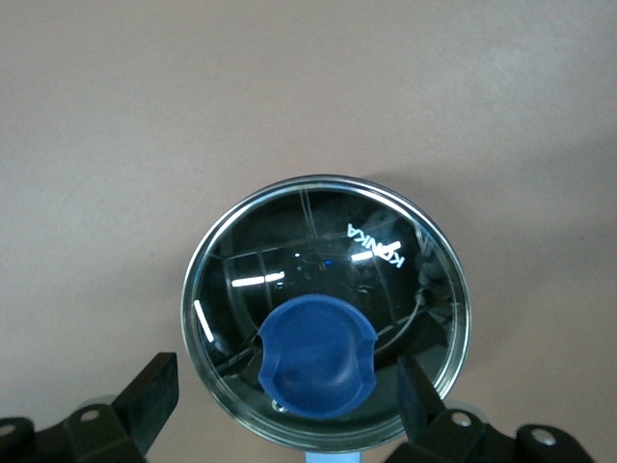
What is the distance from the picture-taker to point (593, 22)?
264mm

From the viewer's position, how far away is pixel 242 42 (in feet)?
0.94

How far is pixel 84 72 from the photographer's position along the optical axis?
0.986 feet

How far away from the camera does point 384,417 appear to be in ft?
0.76

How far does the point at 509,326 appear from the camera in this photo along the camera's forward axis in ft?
0.98

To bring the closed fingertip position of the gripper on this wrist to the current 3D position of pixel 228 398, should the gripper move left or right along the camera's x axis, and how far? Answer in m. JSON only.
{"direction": "left", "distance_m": 0.043}

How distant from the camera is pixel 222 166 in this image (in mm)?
302

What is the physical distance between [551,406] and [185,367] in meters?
0.31

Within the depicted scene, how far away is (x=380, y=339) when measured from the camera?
24.3 cm

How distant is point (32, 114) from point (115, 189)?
3.64 inches

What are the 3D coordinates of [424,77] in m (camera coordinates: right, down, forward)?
(0.085, -0.119, 0.279)

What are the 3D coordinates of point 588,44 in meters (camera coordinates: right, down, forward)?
(0.198, -0.137, 0.266)

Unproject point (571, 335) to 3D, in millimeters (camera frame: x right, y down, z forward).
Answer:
(208, 80, 297)

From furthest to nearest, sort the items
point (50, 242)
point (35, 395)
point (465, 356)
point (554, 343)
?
point (35, 395)
point (50, 242)
point (554, 343)
point (465, 356)

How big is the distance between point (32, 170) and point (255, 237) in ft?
0.75

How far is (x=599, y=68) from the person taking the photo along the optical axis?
26.8 cm

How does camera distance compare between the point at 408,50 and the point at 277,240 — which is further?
the point at 408,50

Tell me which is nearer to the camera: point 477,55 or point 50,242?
point 477,55

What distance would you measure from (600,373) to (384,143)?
0.25 m

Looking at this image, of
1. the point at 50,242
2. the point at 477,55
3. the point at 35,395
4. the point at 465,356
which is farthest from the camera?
the point at 35,395

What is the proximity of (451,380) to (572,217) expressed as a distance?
0.17 meters

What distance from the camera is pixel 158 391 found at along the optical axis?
131mm

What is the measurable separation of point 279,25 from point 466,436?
0.29 meters

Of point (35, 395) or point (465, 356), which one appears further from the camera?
point (35, 395)

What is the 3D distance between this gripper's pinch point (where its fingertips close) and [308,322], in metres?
0.03

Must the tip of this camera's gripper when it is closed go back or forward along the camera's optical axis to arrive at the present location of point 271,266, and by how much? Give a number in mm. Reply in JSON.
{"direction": "forward", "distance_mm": 76}

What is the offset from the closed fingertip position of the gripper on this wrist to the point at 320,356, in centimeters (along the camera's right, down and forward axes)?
(1.5, -0.5, 1.3)
